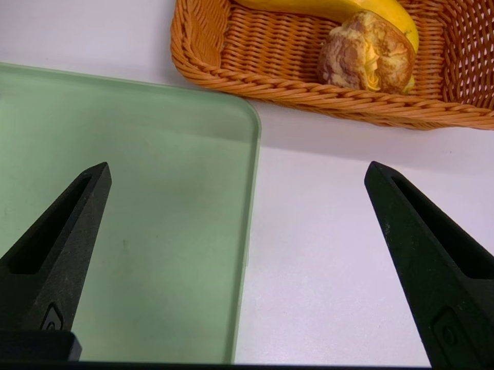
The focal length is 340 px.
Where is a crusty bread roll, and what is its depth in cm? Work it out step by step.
Pixel: (368, 54)
Endpoints: (324, 44), (414, 56)
Apparent size = √((414 − 324)² + (56 − 44)²) = 91 px
Physical size ≈ 7.1 cm
Depth = focal length × physical size / apparent size = 340 × 7.1 / 91 = 26.5 cm
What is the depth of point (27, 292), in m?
0.069
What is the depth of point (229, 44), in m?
0.337
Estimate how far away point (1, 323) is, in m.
0.062
